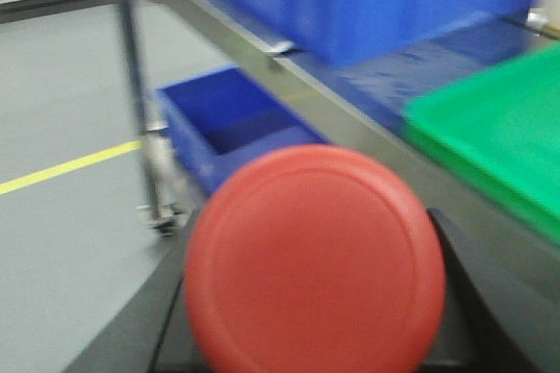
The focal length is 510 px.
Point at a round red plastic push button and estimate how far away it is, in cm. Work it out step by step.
Position in the image: (314, 265)
Endpoints: (186, 260), (441, 260)
Size in the image = 441 - 186 = 255 px
Actual size: about 4.0 cm
Depth = focal length * actual size / size in the image = 510 * 4.0 / 255 = 8.0 cm
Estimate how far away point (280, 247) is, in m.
0.080
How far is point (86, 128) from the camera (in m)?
2.019
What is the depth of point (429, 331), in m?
0.078
